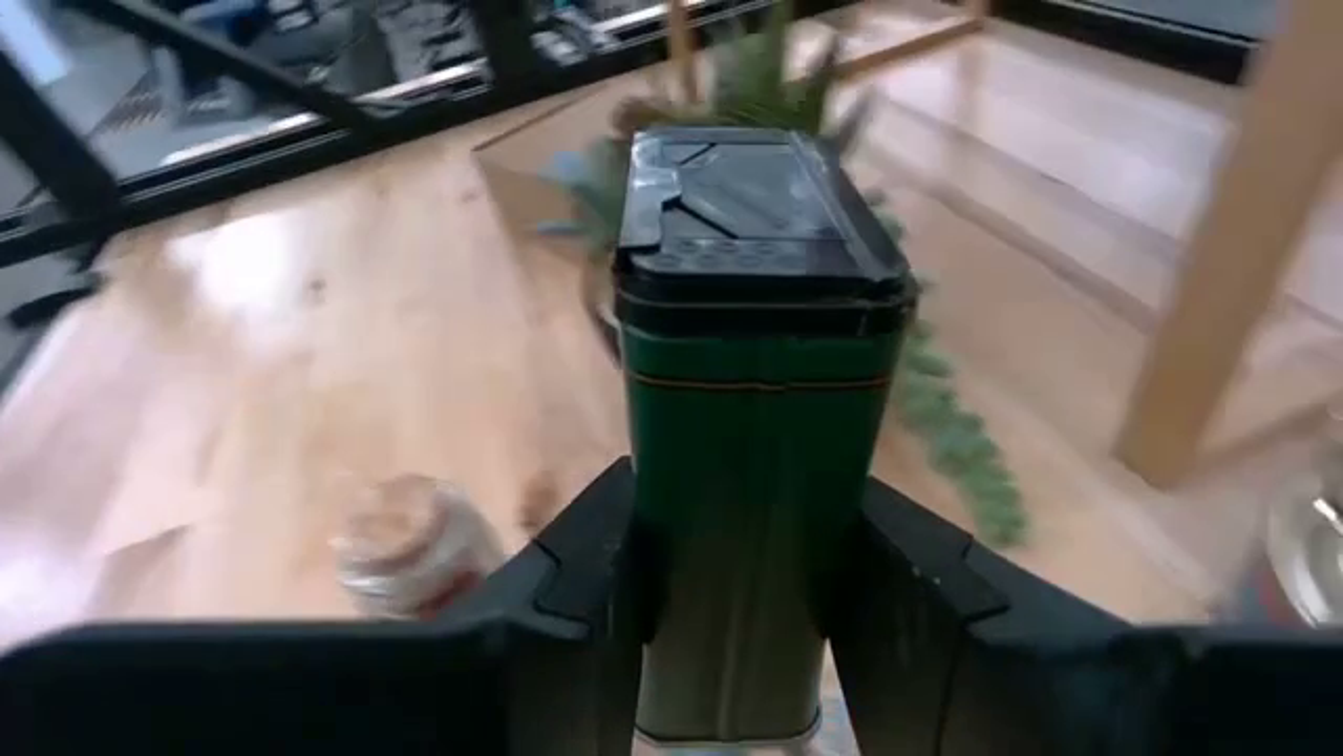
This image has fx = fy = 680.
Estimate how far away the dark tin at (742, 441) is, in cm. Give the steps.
Real size ≈ 2.6 cm
Edge pixels: (632, 441), (873, 441)
Apparent size = 873 - 632 = 241 px
Distance from the camera = focal length × real size / apparent size = 680 × 2.6 / 241 = 7.3 cm
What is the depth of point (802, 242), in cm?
7.1
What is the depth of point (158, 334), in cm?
41.6
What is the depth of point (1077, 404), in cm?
24.8
